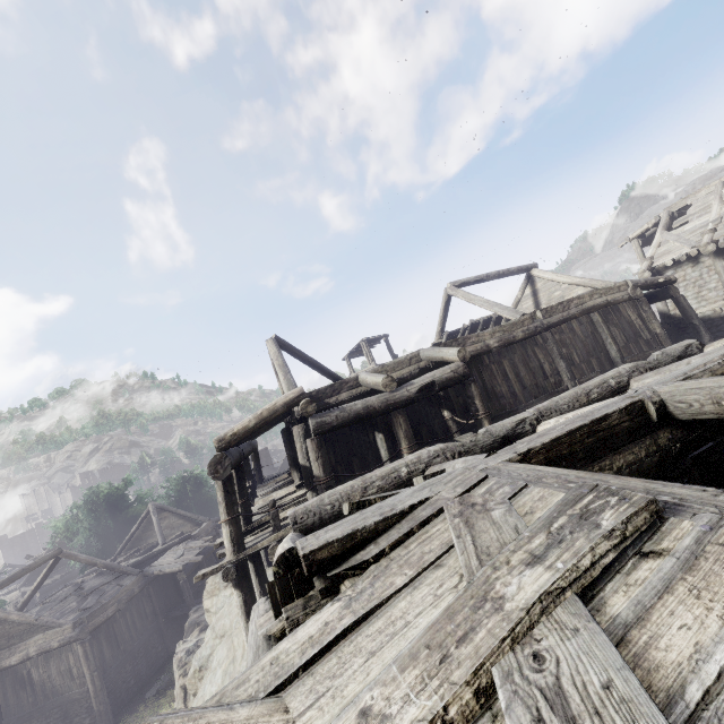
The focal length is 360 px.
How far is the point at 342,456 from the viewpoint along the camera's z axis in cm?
1110

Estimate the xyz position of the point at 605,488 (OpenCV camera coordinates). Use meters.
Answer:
(1.42, 0.73, 2.10)

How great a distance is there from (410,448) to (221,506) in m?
4.71

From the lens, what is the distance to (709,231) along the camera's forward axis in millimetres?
16250

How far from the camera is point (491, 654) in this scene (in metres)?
1.53

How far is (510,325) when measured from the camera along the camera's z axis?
13.2 metres

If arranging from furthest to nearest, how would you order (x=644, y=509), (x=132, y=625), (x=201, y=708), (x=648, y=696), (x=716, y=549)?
(x=132, y=625) → (x=201, y=708) → (x=644, y=509) → (x=716, y=549) → (x=648, y=696)

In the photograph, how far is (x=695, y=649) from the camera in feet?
4.14

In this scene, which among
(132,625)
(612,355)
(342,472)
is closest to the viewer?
(342,472)

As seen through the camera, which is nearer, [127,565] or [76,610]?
[76,610]

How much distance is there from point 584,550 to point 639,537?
1.07ft

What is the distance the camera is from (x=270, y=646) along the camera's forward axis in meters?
2.75

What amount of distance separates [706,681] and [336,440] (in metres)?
10.3

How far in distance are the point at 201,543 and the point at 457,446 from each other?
85.6 ft

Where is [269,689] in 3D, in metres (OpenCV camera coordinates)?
(-0.55, 1.96, 2.17)

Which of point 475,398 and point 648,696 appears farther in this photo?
point 475,398

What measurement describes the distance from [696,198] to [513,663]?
89.0 feet

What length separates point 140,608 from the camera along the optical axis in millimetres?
21172

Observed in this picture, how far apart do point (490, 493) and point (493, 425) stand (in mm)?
3412

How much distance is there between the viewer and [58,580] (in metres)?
38.6

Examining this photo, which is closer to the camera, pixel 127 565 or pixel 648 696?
pixel 648 696

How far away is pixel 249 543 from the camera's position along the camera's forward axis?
9188 millimetres

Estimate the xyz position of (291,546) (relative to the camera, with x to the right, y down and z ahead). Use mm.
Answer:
(-635, 1661, 3250)
